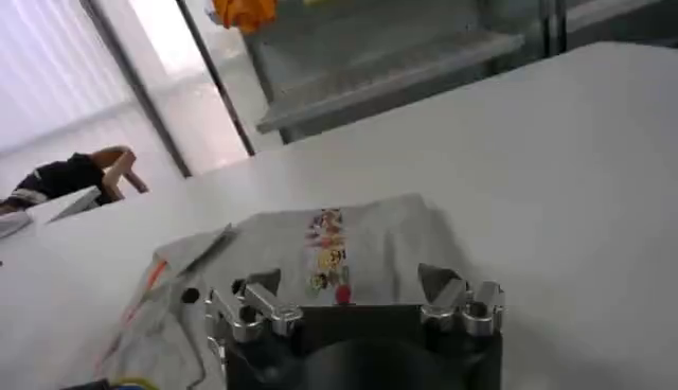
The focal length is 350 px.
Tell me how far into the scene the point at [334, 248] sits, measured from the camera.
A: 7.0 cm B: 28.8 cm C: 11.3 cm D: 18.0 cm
B

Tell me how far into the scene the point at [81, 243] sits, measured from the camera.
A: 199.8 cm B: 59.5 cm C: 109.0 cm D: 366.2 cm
B

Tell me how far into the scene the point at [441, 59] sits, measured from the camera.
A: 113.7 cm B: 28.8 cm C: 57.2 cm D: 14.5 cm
A

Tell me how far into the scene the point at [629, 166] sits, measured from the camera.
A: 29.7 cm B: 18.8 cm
A

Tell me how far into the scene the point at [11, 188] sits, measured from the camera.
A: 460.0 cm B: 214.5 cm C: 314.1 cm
B

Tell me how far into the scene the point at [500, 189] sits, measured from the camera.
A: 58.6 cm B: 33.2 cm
B

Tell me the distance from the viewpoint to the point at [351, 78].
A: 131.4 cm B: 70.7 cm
A

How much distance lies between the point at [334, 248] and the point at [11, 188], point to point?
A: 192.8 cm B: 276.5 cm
B

